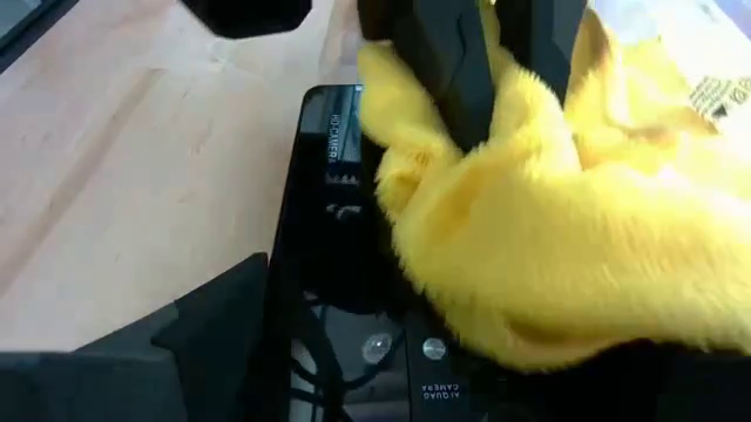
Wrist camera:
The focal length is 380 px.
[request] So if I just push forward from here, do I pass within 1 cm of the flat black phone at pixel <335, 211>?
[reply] No
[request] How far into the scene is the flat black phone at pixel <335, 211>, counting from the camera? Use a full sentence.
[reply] Measured from the camera, the flat black phone at pixel <335, 211> is 12.0 cm away.
